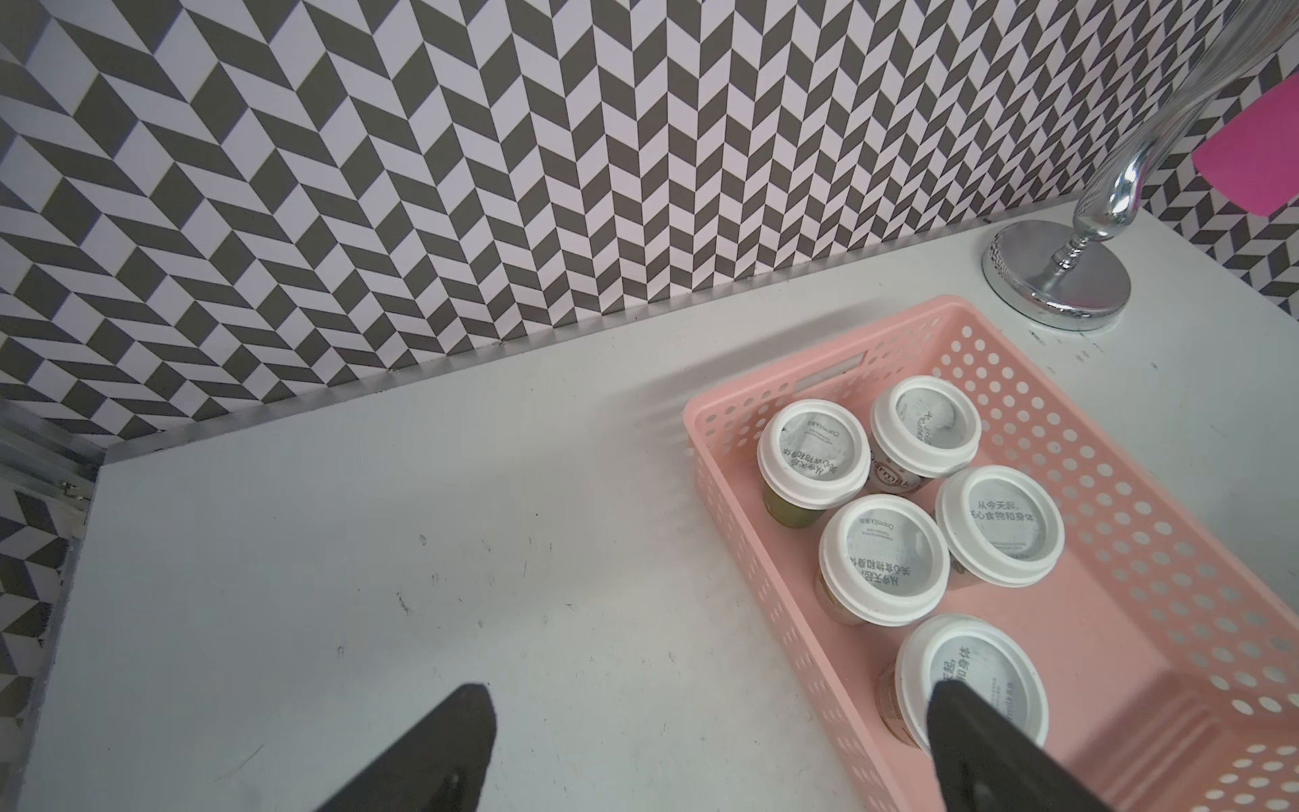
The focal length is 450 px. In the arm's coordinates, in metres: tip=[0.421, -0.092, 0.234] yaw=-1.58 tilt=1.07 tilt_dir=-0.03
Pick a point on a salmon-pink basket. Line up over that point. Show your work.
Salmon-pink basket: pixel (1152, 630)
Spot straight below the gripper: (668, 736)
Offset right in the picture ≈ 0.332 m
Offset up in the picture ≈ 0.058 m
Picture right, in the arm's axes = (cos(yaw), sin(yaw)) = (cos(-1.58), sin(-1.58)) = (-0.009, -1.000)
Picture up, in the arm's axes = (-sin(yaw), cos(yaw)) = (1.000, -0.009)
Move = offset right · picture right + offset up · picture up = 0.332 · (-0.009, -1.000) + 0.058 · (1.000, -0.009) = (0.055, -0.333) m
Target = tip + move = (0.421, -0.092) + (0.055, -0.333) = (0.476, -0.425) m
Length of the move = √(0.055² + (-0.333)²) = 0.338 m
Lined up before the move (within 0.02 m)? 0.338 ≥ 0.02, so no
